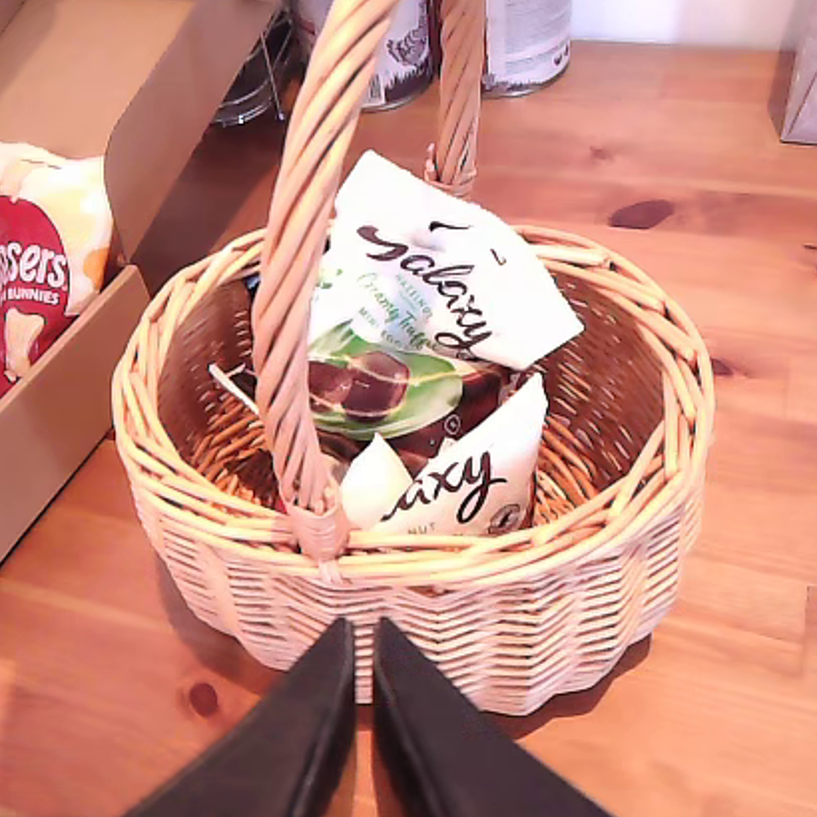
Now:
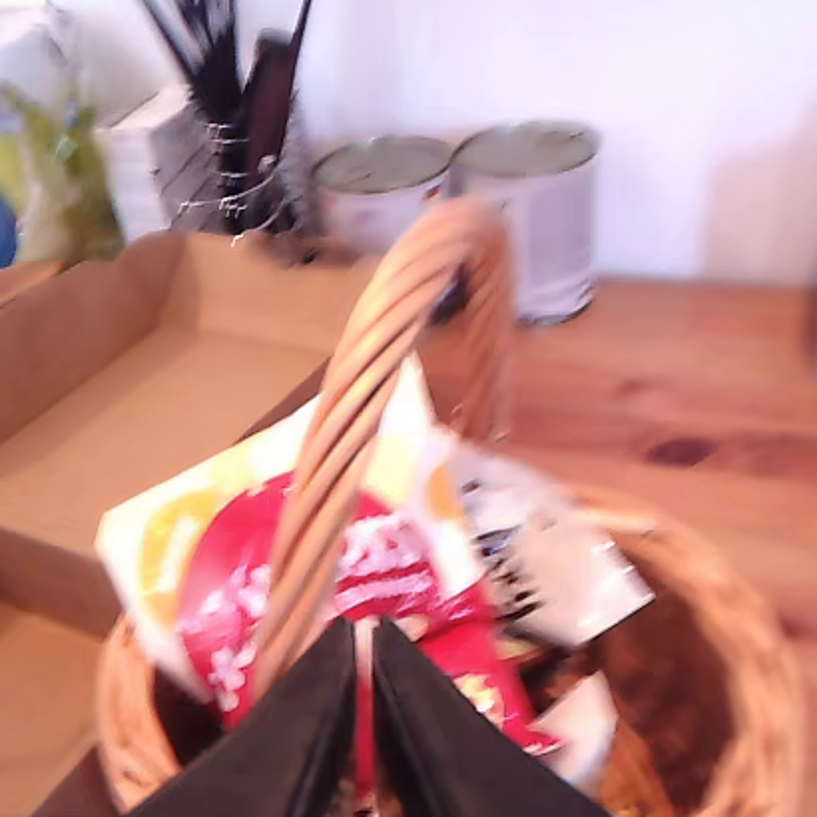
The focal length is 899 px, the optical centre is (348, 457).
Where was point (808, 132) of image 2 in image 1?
out of view
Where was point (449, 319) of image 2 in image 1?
[424, 90]
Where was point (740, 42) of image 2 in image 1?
out of view
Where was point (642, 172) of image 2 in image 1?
out of view
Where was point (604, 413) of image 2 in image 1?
[573, 180]
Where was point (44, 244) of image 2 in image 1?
out of view
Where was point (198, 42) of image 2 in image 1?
out of view
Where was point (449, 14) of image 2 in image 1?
out of view
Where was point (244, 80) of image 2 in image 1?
out of view
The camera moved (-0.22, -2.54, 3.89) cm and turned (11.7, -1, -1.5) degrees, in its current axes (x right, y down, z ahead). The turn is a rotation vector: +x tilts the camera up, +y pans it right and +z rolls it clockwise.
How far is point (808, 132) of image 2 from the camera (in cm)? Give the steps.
In image 1: out of view, so can't triangulate
Estimated depth ≈ 59.8 cm
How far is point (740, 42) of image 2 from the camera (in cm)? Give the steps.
In image 1: out of view, so can't triangulate
Estimated depth ≈ 57.9 cm
